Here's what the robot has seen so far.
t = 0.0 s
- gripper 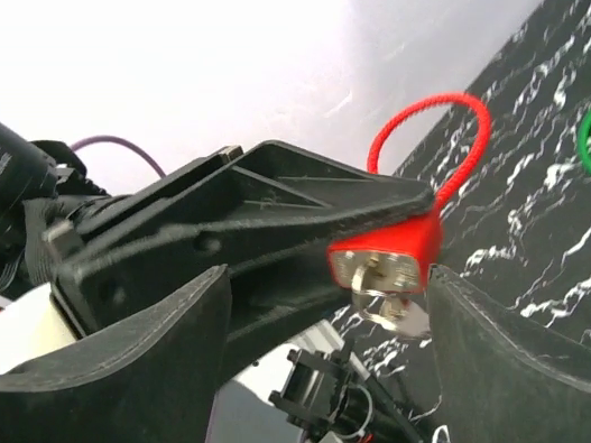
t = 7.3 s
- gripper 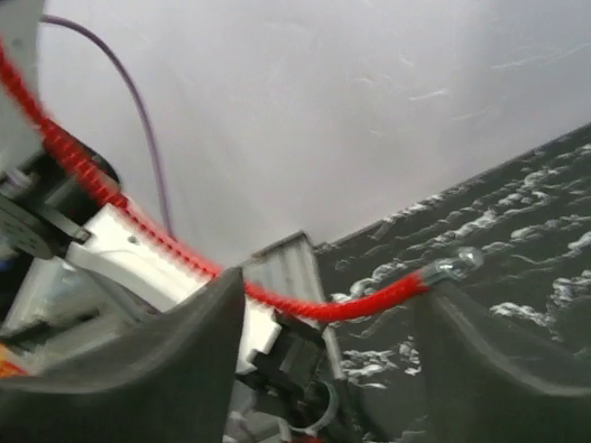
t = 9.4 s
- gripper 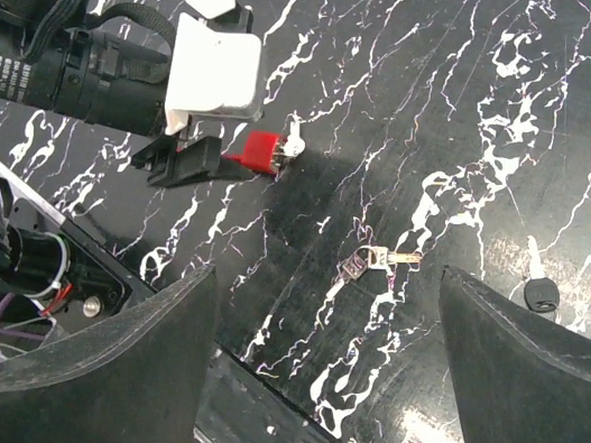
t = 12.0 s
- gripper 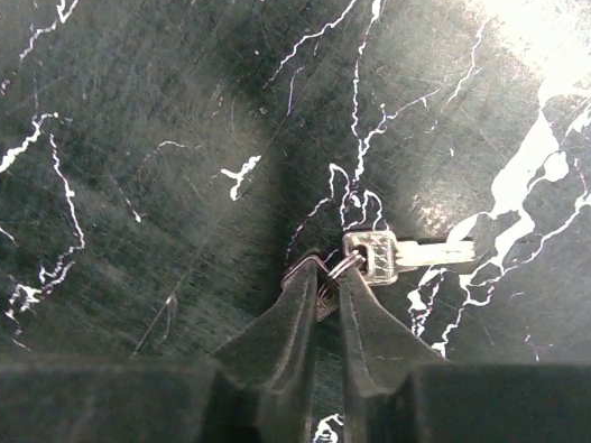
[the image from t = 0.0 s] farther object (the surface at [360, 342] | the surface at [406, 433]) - The surface at [360, 342].
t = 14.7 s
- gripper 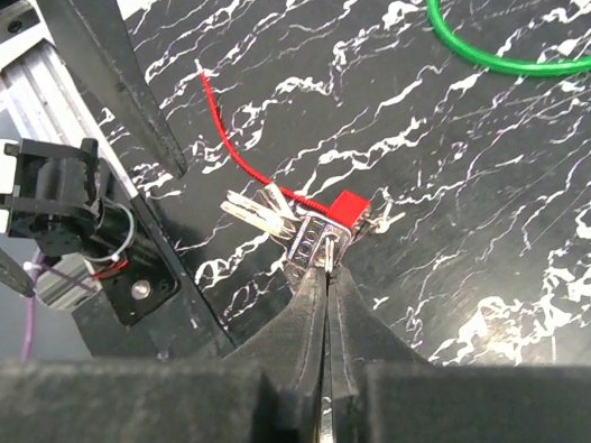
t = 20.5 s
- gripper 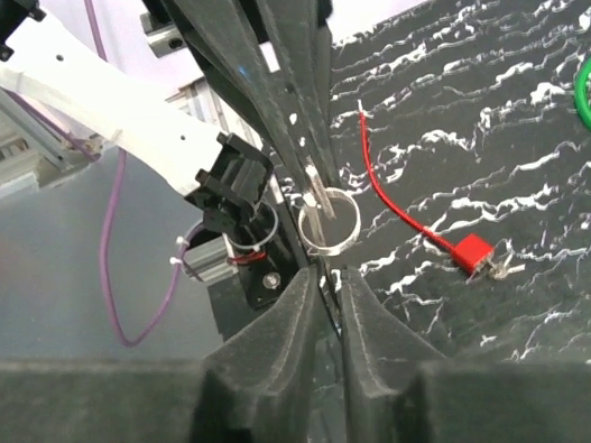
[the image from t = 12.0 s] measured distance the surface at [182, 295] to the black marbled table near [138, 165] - 4.6 centimetres.
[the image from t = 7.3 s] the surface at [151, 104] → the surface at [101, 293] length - 30.7 centimetres.
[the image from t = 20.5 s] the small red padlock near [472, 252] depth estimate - 48.9 centimetres.
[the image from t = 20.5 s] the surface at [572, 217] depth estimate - 49.5 centimetres.
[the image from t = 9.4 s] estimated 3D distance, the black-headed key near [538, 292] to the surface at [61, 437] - 32.6 centimetres.
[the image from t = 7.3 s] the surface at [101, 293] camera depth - 77.3 centimetres.
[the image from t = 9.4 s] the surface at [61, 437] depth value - 6.6 centimetres.
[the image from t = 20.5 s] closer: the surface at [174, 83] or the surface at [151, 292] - The surface at [151, 292].
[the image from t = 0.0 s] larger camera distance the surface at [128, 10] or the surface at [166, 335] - The surface at [128, 10].
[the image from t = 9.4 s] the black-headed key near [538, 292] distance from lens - 32.3 centimetres.
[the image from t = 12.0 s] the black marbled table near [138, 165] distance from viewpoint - 14.8 centimetres.
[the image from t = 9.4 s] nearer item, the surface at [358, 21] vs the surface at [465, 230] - The surface at [465, 230].
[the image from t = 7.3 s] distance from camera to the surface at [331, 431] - 52.6 centimetres.
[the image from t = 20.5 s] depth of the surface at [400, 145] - 61.3 centimetres.
